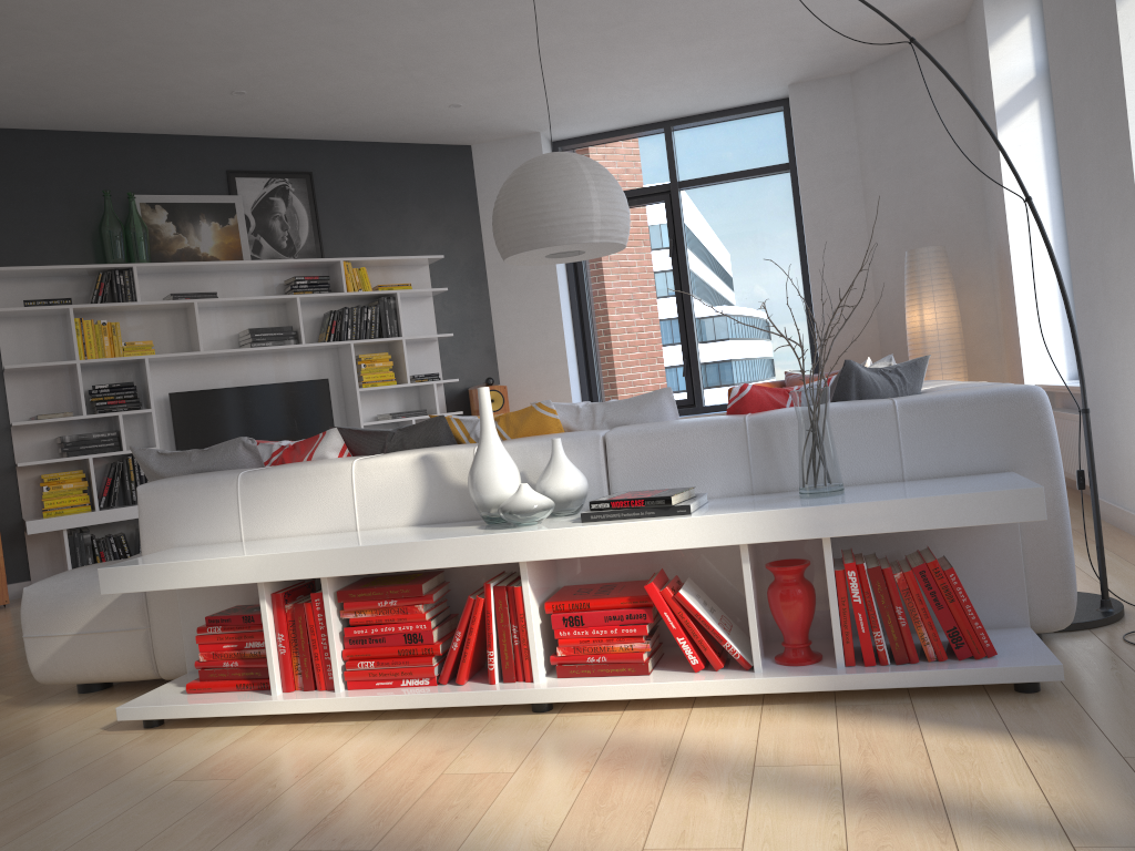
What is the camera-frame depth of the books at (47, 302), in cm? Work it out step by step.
Edge pixels: (23, 303), (71, 301)
Actual size across the view ≈ 30.7 cm
Size in pixels = √((71 − 23)² + (303 − 301)²) = 48 px
Focal length ≈ 980 px
Distance from the camera = focal length × actual size / size in pixels = 980 × 30.7 / 48 = 626.8 cm
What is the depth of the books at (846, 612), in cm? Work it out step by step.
Edge pixels: (839, 558), (851, 666)
Actual size across the view ≈ 28.3 cm
Size in pixels = √((851 − 839)² + (666 − 558)²) = 109 px
Distance from the camera = focal length × actual size / size in pixels = 980 × 28.3 / 109 = 254.4 cm
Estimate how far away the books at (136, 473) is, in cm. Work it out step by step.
Edge pixels: (130, 454), (136, 497)
Actual size across the view ≈ 28.9 cm
Size in pixels = √((136 − 130)² + (497 − 454)²) = 43 px
Distance from the camera = focal length × actual size / size in pixels = 980 × 28.9 / 43 = 658.7 cm
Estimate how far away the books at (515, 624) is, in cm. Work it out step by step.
Edge pixels: (512, 581), (518, 681)
Actual size across the view ≈ 28.3 cm
Size in pixels = √((518 − 512)² + (681 − 581)²) = 100 px
Distance from the camera = focal length × actual size / size in pixels = 980 × 28.3 / 100 = 277.3 cm
